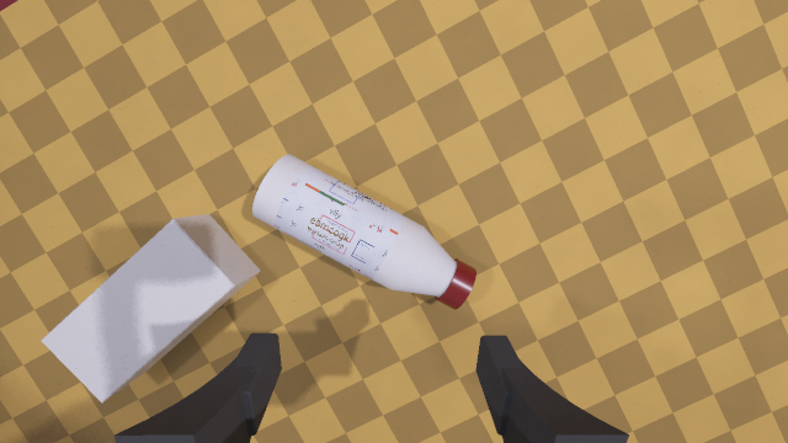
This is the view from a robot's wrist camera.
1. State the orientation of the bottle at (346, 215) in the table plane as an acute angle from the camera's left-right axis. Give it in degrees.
28
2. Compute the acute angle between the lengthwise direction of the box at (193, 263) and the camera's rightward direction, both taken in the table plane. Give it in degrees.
41
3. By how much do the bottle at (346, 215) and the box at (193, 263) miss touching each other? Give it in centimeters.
3.4
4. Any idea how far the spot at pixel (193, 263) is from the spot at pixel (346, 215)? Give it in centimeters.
9.8
